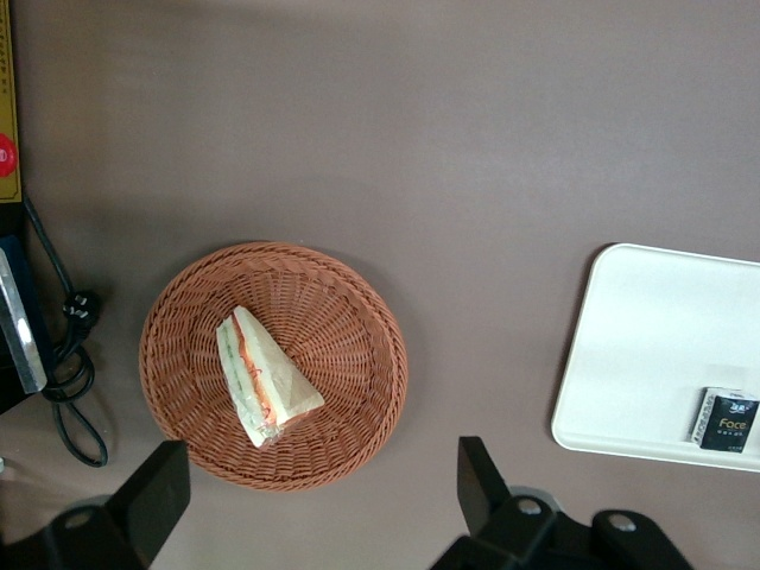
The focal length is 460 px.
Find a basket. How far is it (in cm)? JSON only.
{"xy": [356, 309], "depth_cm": 53.0}
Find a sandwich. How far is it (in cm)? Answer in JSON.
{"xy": [264, 375], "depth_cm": 46.3}
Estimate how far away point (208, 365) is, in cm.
54.7
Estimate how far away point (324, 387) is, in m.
0.555
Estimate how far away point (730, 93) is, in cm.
48.6
